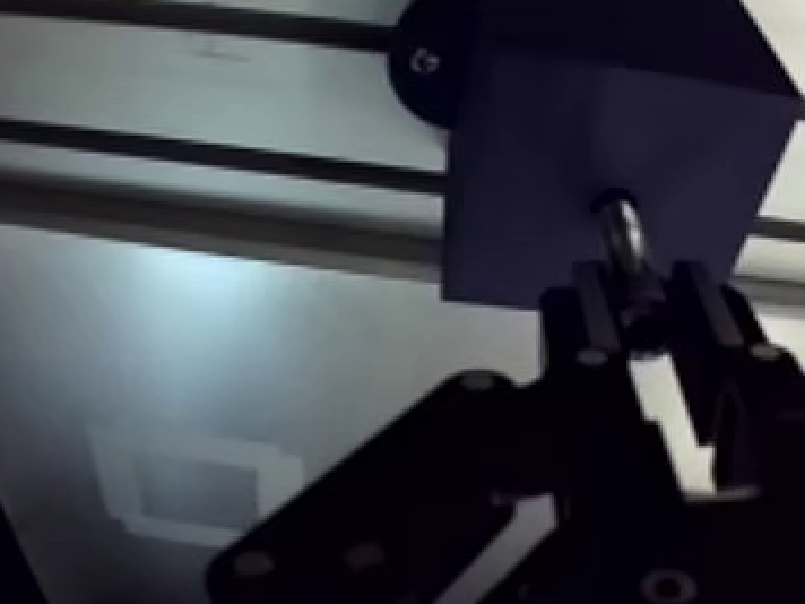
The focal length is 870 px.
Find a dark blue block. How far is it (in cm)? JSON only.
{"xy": [595, 96], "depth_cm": 19.0}
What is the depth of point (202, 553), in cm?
41.2
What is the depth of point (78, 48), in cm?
25.3
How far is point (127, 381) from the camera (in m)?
0.329
